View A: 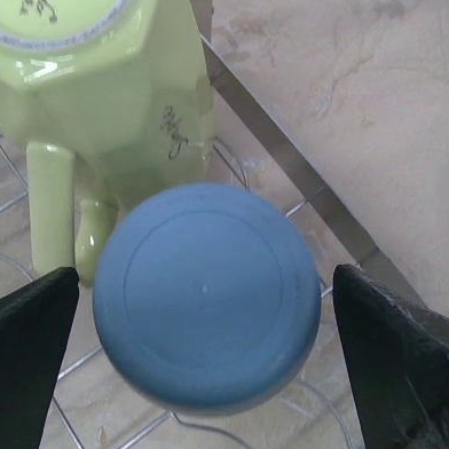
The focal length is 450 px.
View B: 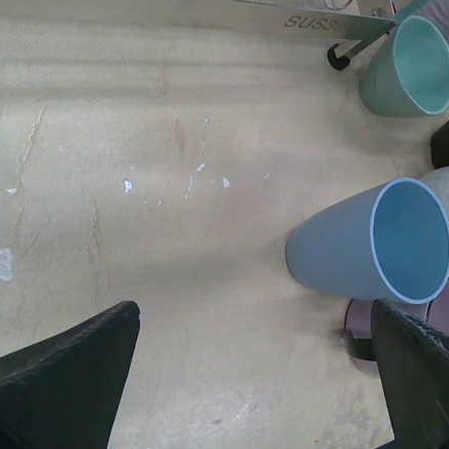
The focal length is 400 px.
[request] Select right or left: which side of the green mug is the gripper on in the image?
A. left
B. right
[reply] A
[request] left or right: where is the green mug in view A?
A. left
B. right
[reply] A
